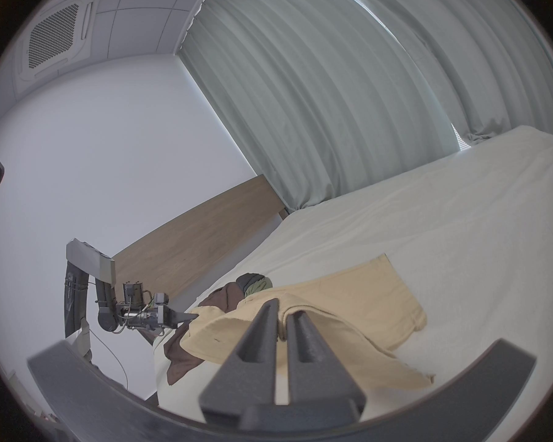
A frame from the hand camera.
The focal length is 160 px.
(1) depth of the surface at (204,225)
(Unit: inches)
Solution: ~41.2 inches
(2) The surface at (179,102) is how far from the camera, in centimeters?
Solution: ~117.2 centimeters
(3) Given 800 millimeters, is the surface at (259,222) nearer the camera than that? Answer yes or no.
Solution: no
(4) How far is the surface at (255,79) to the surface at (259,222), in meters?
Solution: ~1.199 meters
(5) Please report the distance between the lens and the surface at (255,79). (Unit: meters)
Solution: ~1.021 meters
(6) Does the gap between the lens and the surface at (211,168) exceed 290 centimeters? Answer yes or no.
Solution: no
